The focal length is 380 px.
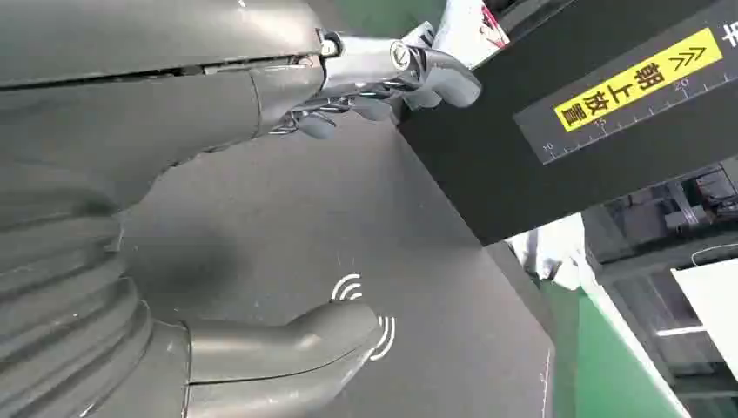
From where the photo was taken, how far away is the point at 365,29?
37.6 cm

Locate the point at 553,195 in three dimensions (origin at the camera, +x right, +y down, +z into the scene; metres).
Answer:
(0.145, -0.012, 0.293)

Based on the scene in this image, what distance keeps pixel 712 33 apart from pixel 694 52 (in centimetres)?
1.1

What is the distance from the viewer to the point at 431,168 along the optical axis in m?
0.331

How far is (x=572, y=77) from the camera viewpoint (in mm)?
247

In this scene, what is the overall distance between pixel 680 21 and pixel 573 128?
0.078 metres

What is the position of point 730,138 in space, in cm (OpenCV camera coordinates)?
(22.0, -4.4, 22.7)

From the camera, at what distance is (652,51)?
0.222m

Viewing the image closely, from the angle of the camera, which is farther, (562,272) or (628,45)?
(562,272)

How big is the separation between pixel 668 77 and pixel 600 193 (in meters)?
0.085

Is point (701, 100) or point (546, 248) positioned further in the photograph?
point (546, 248)

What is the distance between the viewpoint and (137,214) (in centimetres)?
14.6

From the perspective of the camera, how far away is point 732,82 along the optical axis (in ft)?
0.701

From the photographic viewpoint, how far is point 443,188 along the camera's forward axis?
1.100 ft

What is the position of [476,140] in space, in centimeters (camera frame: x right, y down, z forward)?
(8.6, -5.6, 29.9)

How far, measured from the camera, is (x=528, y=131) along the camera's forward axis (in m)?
0.277

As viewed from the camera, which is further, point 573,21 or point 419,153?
point 419,153

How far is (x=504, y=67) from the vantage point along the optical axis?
10.38 inches

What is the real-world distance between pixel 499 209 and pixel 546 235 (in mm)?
137

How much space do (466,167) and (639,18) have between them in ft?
0.476

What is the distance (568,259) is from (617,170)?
0.193m
